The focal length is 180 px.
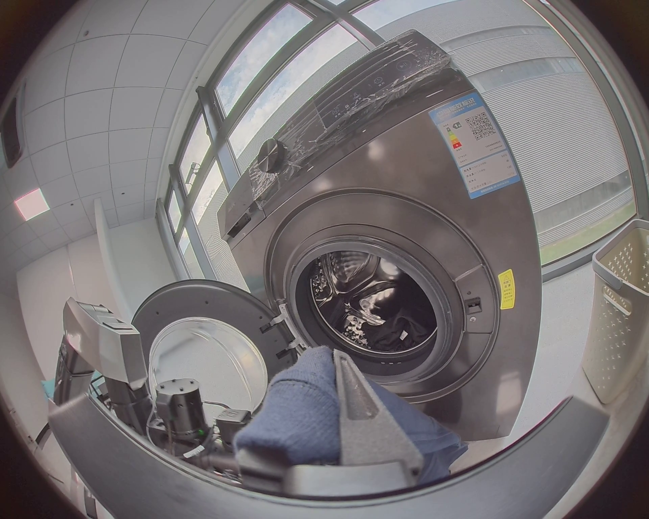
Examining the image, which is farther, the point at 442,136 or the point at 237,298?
the point at 237,298

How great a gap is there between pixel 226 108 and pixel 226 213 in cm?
182.6

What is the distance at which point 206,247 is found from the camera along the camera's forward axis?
7.509 feet

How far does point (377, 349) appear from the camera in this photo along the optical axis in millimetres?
447

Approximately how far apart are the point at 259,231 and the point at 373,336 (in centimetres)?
47.6

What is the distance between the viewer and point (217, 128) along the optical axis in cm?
136.7

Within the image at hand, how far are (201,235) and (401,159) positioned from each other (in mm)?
2840

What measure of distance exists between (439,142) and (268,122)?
1464 mm

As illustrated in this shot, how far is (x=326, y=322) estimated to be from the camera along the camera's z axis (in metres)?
0.454

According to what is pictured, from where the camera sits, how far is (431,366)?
24.2 cm

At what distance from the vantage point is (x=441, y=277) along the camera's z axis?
206 mm

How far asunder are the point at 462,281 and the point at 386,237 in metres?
0.119

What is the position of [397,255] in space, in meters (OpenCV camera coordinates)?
(0.098, -0.005, 0.225)

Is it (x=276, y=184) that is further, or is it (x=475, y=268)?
(x=276, y=184)

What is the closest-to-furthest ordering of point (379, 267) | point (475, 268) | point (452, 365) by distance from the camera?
point (475, 268)
point (452, 365)
point (379, 267)

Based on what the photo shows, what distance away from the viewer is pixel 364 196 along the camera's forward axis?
22.3 centimetres

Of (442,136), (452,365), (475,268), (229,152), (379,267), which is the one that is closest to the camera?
(442,136)

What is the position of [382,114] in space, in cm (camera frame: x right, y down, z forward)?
(6.9, -17.1, 16.5)

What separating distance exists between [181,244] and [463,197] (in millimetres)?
3989

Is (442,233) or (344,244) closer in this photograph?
(442,233)

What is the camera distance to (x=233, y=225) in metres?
0.389

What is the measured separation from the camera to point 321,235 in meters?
0.289

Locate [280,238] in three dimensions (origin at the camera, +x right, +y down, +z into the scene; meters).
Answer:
(-0.087, -0.040, 0.340)
